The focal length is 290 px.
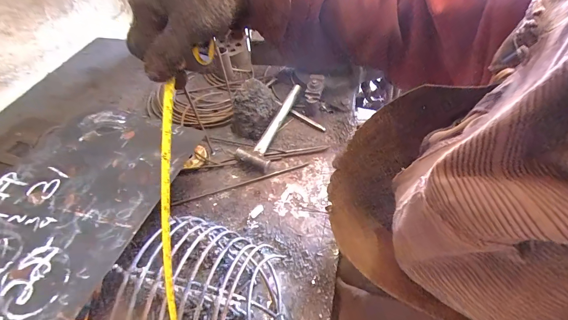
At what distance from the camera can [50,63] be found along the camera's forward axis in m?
0.822

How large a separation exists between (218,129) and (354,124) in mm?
309

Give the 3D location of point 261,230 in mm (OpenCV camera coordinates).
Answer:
(-41, 125, 509)

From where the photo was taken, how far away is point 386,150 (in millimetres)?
281

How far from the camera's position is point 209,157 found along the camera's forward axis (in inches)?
24.22

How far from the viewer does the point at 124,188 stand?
453 millimetres

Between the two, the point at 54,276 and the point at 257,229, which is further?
the point at 257,229

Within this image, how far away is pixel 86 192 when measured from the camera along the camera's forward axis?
1.467ft

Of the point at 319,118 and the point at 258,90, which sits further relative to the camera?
the point at 319,118

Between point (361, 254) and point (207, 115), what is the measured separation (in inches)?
21.28

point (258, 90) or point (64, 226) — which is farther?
point (258, 90)

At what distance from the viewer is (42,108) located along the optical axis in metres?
0.717

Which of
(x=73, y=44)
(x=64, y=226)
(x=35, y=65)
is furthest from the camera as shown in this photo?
(x=73, y=44)

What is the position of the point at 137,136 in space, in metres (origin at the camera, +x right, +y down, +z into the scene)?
(-0.269, -0.043, 0.526)

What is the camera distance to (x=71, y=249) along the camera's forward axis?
386mm

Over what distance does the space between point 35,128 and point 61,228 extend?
40.7cm

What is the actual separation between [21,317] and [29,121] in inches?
20.70

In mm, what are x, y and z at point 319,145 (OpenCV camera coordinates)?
(77, -33, 624)

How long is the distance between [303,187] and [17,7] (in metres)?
0.841

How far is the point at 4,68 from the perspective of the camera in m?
0.726

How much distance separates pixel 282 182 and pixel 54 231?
368 millimetres

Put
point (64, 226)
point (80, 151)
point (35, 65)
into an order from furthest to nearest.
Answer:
point (35, 65), point (80, 151), point (64, 226)

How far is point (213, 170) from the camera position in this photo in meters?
0.595
